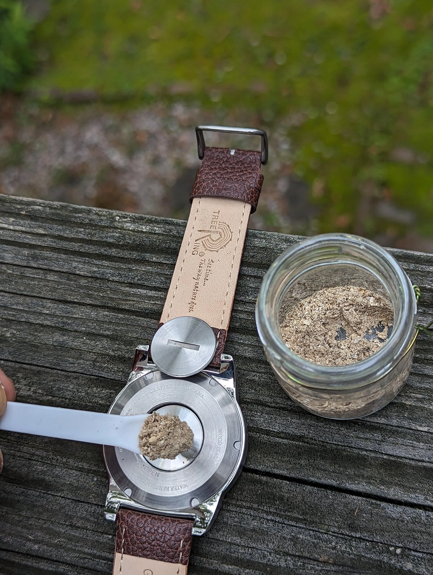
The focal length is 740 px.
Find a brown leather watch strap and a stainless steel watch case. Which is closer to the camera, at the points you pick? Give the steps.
Brown leather watch strap: at (214, 241), depth ~ 24.9 cm
Stainless steel watch case: at (221, 483), depth ~ 21.3 cm
Compare the depths: 21.3 < 24.9
Answer: stainless steel watch case
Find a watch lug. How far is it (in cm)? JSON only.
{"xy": [225, 375], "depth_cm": 22.8}
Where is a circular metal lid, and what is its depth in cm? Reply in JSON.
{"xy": [183, 347], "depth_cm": 23.0}
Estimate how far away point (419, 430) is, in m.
0.219
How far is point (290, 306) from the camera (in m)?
0.237
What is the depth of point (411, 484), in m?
0.214
